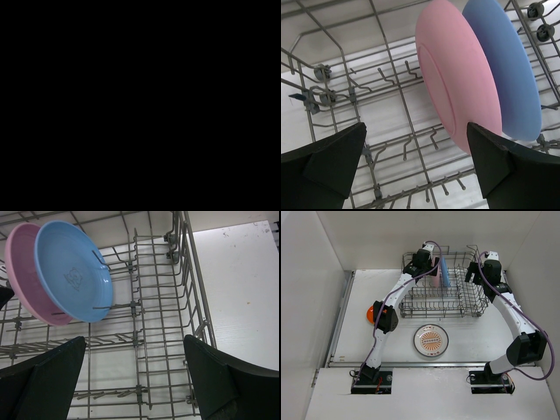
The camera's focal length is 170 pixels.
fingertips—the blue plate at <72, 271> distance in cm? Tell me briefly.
Looks like 23.9 cm.
